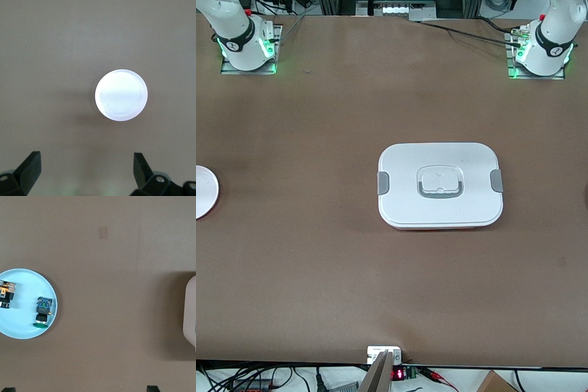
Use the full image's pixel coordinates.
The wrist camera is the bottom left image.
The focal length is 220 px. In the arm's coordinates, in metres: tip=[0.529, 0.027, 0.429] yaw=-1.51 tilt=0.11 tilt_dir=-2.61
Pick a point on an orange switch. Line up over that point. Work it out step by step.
Orange switch: at (6, 295)
Spot straight below the gripper: (85, 301)
Gap right in the picture ≈ -0.196 m
Gap up in the picture ≈ 0.026 m
Picture right, in the arm's axes = (cos(yaw), sin(yaw)) = (cos(-1.51), sin(-1.51)) = (0.061, -0.998)
Picture up, in the arm's axes = (-sin(yaw), cos(yaw)) = (0.998, 0.061)
Move = gap right · picture right + gap up · picture up = -0.196 · (0.061, -0.998) + 0.026 · (0.998, 0.061) = (0.014, 0.197) m
Target = tip + move = (0.529, 0.027) + (0.014, 0.197) = (0.543, 0.224) m
Length of the move = √(0.014² + 0.197²) = 0.197 m
Lined up before the move (within 0.02 m)? 0.197 ≥ 0.02, so no
